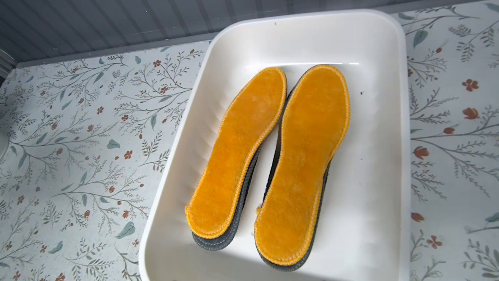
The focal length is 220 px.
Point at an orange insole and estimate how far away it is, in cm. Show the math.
Pixel: (315, 121)
Endpoints: (271, 262), (332, 67)
Apparent span = √((332 − 271)² + (262 − 67)²) = 204 px
Physical span ≈ 24.2 cm
Depth = focal length × physical span ÷ apparent span = 220 × 24.2 ÷ 204 = 26.1 cm
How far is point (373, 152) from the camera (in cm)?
27.1
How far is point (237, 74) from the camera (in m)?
0.361
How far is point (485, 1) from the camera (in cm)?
30.6
